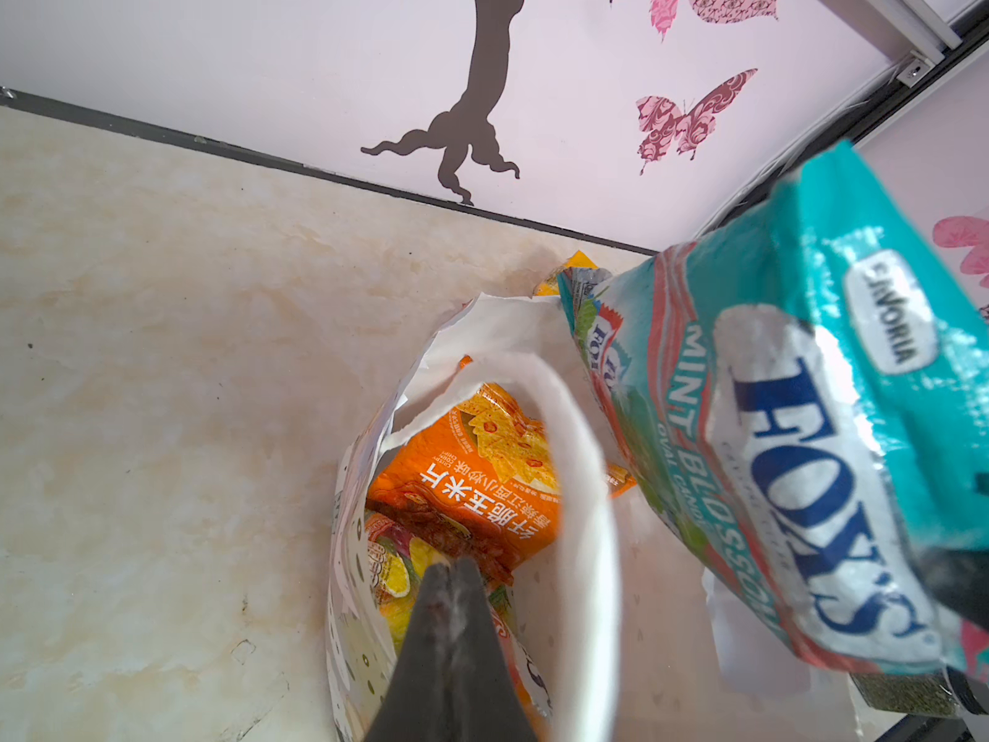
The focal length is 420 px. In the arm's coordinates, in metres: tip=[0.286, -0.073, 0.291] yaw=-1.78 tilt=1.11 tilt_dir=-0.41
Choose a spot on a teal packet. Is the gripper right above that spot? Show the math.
Teal packet: at (800, 379)
Where the gripper would land: (299, 642)
Offset right in the image ≈ 0.056 m
Offset up in the image ≈ 0.032 m
Image right, in the arm's axes = (cos(yaw), sin(yaw)) = (cos(-1.78), sin(-1.78)) = (-0.208, -0.978)
Image up, in the arm's axes = (-sin(yaw), cos(yaw)) = (0.978, -0.208)
Move = offset right * image right + offset up * image up = 0.056 * (-0.208, -0.978) + 0.032 * (0.978, -0.208) = (0.020, -0.061) m
New position = tip + move = (0.286, -0.073) + (0.020, -0.061) = (0.306, -0.134) m
Length of the move = sqrt(0.020^2 + (-0.061)^2) = 0.064 m
Lined up (within 0.02 m)? 0.064 >= 0.02, so no
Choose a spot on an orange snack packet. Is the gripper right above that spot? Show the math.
Orange snack packet: at (466, 485)
Where the gripper would land: (299, 642)
Offset right in the image ≈ 0.071 m
Offset up in the image ≈ 0.073 m
Image right, in the arm's axes = (cos(yaw), sin(yaw)) = (cos(-1.78), sin(-1.78)) = (-0.208, -0.978)
Image up, in the arm's axes = (-sin(yaw), cos(yaw)) = (0.978, -0.208)
Move = offset right * image right + offset up * image up = 0.071 * (-0.208, -0.978) + 0.073 * (0.978, -0.208) = (0.057, -0.085) m
New position = tip + move = (0.286, -0.073) + (0.057, -0.085) = (0.343, -0.158) m
Length of the move = sqrt(0.057^2 + (-0.085)^2) = 0.102 m
Lined up (within 0.02 m)? 0.102 >= 0.02, so no
